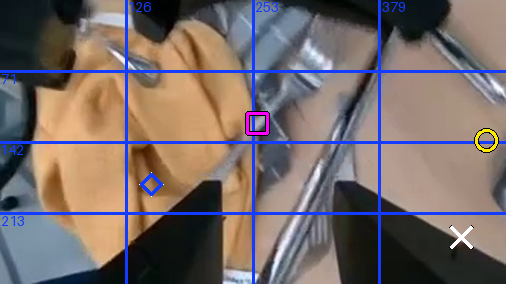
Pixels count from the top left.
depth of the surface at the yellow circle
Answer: 29.6 centimetres.
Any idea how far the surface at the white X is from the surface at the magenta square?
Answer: Looks like 15.1 centimetres.
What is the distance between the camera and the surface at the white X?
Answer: Its depth is about 30.9 centimetres.
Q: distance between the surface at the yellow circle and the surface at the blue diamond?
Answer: About 23.9 centimetres.
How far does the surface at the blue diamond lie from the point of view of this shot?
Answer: Looks like 38.9 centimetres.
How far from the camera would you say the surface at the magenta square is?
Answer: The camera is 36.0 centimetres from the surface at the magenta square.
